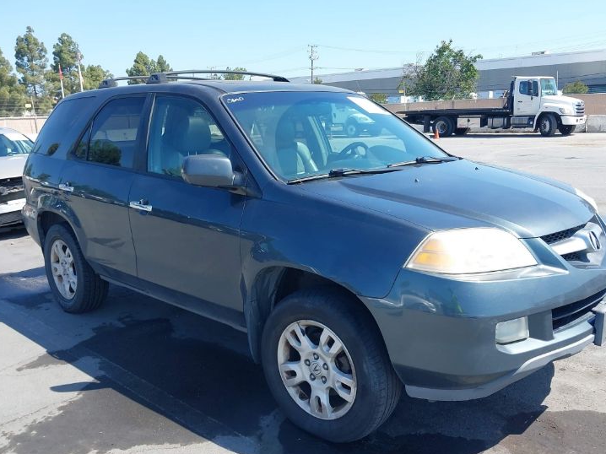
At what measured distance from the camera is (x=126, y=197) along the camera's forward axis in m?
4.25

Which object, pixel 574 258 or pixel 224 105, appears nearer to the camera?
pixel 574 258

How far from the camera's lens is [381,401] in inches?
111

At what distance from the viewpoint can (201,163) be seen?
10.9 ft

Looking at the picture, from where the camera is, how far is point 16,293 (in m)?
6.13

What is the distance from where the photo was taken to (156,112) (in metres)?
4.22

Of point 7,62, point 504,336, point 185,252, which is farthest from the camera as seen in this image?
point 7,62

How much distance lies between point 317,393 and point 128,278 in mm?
2035

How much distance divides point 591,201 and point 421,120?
28382 mm

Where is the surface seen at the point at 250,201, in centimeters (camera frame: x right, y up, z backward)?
(-31, 15, -338)

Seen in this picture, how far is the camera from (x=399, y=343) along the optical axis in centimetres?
267

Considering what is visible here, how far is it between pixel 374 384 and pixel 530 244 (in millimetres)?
1026

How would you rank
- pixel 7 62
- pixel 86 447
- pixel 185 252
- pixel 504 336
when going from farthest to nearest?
pixel 7 62 > pixel 185 252 > pixel 86 447 > pixel 504 336

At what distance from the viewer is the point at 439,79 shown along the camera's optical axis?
52.1 metres

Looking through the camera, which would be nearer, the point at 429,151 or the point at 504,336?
the point at 504,336

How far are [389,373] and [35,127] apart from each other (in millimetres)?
40173

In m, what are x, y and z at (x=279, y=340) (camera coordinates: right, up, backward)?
(-0.13, -0.63, -3.21)

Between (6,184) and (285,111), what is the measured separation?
6.32 m

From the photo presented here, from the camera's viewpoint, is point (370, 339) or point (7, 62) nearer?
point (370, 339)

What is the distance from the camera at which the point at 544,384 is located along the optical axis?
364 centimetres

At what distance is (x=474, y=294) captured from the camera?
2.54 meters

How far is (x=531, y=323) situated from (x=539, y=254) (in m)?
0.35

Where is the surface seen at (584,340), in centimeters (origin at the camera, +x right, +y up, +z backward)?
(142, -57, -287)
